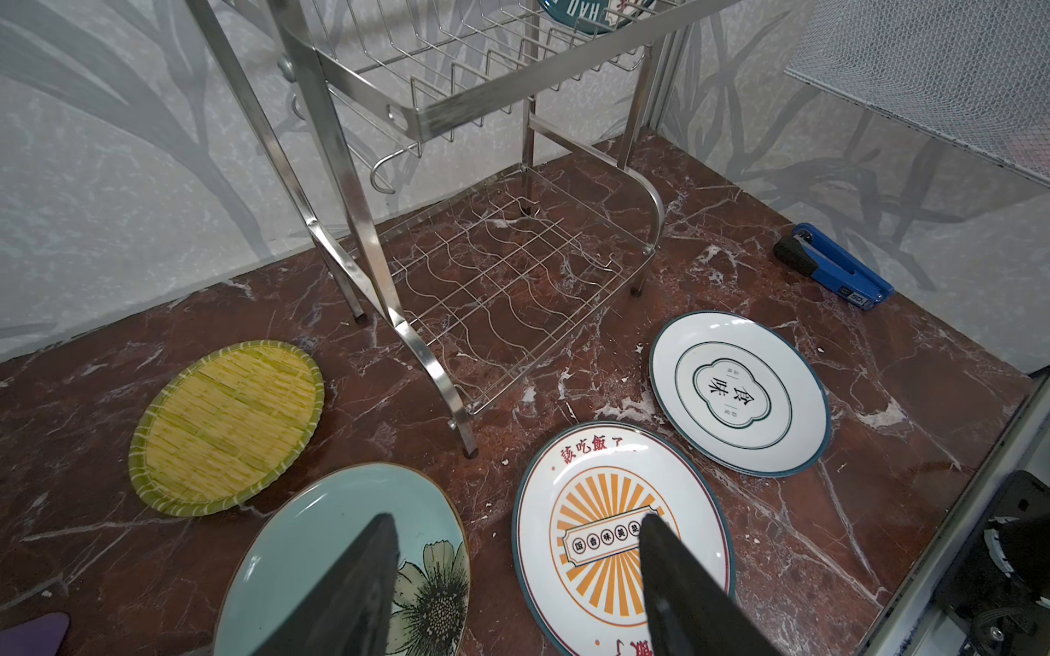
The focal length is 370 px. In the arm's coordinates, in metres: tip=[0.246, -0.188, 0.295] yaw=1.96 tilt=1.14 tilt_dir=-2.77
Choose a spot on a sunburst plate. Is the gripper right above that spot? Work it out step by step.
Sunburst plate: pixel (612, 539)
Spot straight below the gripper: (507, 611)
Offset right in the picture ≈ 0.097 m
Offset up in the picture ≈ 0.050 m
Picture right, in the arm's axes = (cos(yaw), sin(yaw)) = (cos(1.96), sin(1.96)) = (-0.379, 0.925)
Picture up, in the arm's axes = (-sin(yaw), cos(yaw)) = (-0.925, -0.379)
Move = offset right × picture right + offset up × picture up = 0.097 × (-0.379, 0.925) + 0.050 × (-0.925, -0.379) = (-0.083, 0.071) m
Goal = tip + move = (0.246, -0.188) + (-0.083, 0.071) = (0.163, -0.117) m
Distance to move = √((-0.083)² + 0.071²) = 0.109 m
Lined up (within 0.02 m)? 0.109 ≥ 0.02, so no
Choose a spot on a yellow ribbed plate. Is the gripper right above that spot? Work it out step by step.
Yellow ribbed plate: pixel (228, 419)
Spot straight below the gripper: (507, 611)
Offset right in the picture ≈ -0.304 m
Offset up in the picture ≈ 0.160 m
Picture right, in the arm's axes = (cos(yaw), sin(yaw)) = (cos(1.96), sin(1.96)) = (-0.379, 0.925)
Picture up, in the arm's axes = (-sin(yaw), cos(yaw)) = (-0.925, -0.379)
Move = offset right × picture right + offset up × picture up = -0.304 × (-0.379, 0.925) + 0.160 × (-0.925, -0.379) = (-0.033, -0.342) m
Goal = tip + move = (0.246, -0.188) + (-0.033, -0.342) = (0.213, -0.530) m
Distance to move = √((-0.033)² + (-0.342)²) = 0.344 m
Lined up (within 0.02 m)? 0.344 ≥ 0.02, so no
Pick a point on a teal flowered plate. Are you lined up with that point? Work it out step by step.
Teal flowered plate: pixel (319, 545)
Spot straight below the gripper: (507, 611)
Offset right in the picture ≈ -0.171 m
Offset up in the picture ≈ 0.046 m
Picture right, in the arm's axes = (cos(yaw), sin(yaw)) = (cos(1.96), sin(1.96)) = (-0.379, 0.925)
Picture up, in the arm's axes = (-sin(yaw), cos(yaw)) = (-0.925, -0.379)
Move = offset right × picture right + offset up × picture up = -0.171 × (-0.379, 0.925) + 0.046 × (-0.925, -0.379) = (0.022, -0.176) m
Goal = tip + move = (0.246, -0.188) + (0.022, -0.176) = (0.268, -0.364) m
Distance to move = √(0.022² + (-0.176)²) = 0.177 m
Lined up (within 0.02 m)? 0.177 ≥ 0.02, so no
